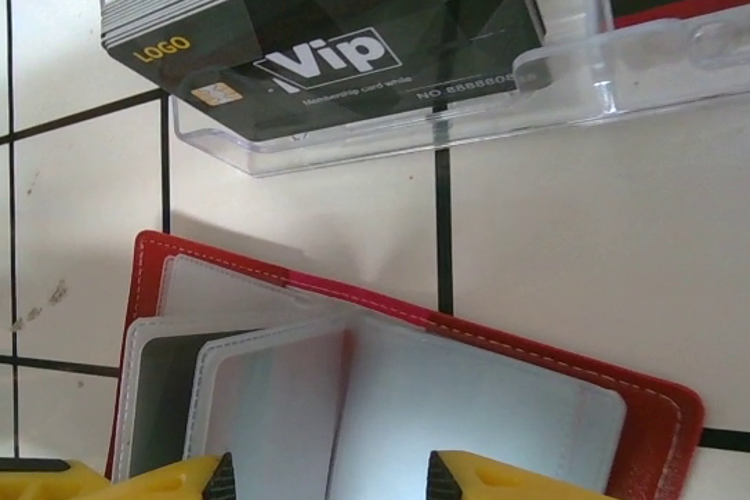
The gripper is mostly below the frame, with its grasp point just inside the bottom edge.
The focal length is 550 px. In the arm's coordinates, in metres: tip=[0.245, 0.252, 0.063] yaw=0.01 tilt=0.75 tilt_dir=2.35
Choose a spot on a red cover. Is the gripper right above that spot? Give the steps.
Red cover: at (665, 413)
Where the gripper would land: (432, 430)
Gap right in the picture ~ 0.048 m
Gap up in the picture ~ 0.007 m
Picture right, in the arm's axes = (cos(yaw), sin(yaw)) = (cos(0.01), sin(0.01)) = (1.000, 0.010)
Picture up, in the arm's axes = (-sin(yaw), cos(yaw)) = (-0.010, 1.000)
Move = gap right * picture right + gap up * picture up = 0.048 * (1.000, 0.010) + 0.007 * (-0.010, 1.000) = (0.048, 0.007) m
Target = tip + move = (0.245, 0.252) + (0.048, 0.007) = (0.293, 0.259) m
Distance to move = sqrt(0.048**2 + 0.007**2) = 0.049 m
Lined up (within 0.02 m)? 0.049 >= 0.02, so no
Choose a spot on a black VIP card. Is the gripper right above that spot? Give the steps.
Black VIP card: at (388, 29)
Where the gripper would land: (432, 430)
Gap right in the picture ~ 0.007 m (measured parallel to the ground, though from here the point appears left of the landing spot)
Gap up in the picture ~ 0.083 m
Picture right, in the arm's axes = (cos(yaw), sin(yaw)) = (cos(0.01), sin(0.01)) = (1.000, 0.010)
Picture up, in the arm's axes = (-sin(yaw), cos(yaw)) = (-0.010, 1.000)
Move = gap right * picture right + gap up * picture up = 0.007 * (1.000, 0.010) + 0.083 * (-0.010, 1.000) = (0.006, 0.083) m
Target = tip + move = (0.245, 0.252) + (0.006, 0.083) = (0.251, 0.335) m
Distance to move = sqrt(0.006**2 + 0.083**2) = 0.083 m
Lined up (within 0.02 m)? 0.083 >= 0.02, so no
